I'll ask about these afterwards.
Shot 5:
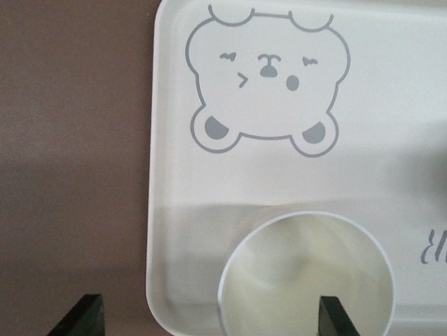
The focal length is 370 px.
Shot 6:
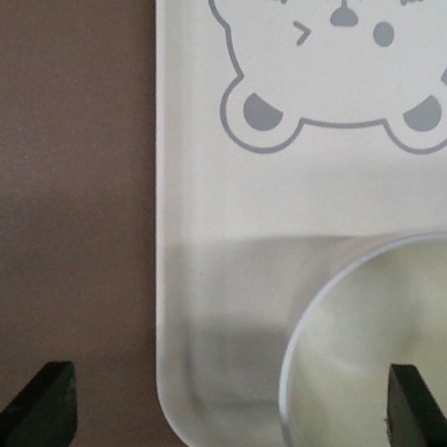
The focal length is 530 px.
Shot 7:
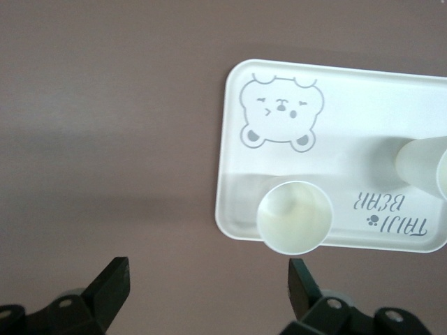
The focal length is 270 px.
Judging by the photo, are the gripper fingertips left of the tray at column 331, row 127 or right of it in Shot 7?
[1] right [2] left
2
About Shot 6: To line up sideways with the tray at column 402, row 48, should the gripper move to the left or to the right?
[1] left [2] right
2
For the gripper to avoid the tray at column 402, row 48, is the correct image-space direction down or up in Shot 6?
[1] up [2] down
2
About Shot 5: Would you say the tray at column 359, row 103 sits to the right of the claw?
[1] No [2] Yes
2
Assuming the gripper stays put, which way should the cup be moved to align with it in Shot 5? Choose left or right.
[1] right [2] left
2
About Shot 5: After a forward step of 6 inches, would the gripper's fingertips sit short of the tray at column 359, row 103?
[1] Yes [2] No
2
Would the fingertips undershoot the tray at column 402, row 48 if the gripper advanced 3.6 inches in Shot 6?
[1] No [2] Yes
1
